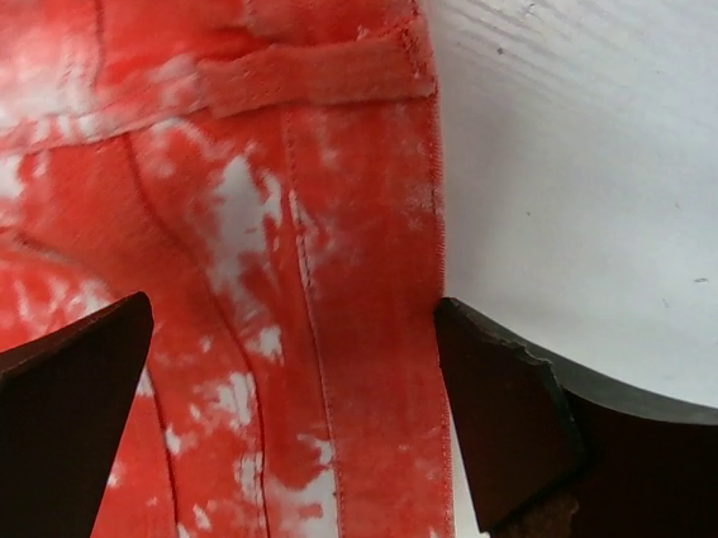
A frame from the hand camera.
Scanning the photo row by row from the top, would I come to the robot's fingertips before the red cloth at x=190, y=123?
No.
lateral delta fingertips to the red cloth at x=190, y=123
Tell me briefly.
1 inch left to line up with the red cloth.
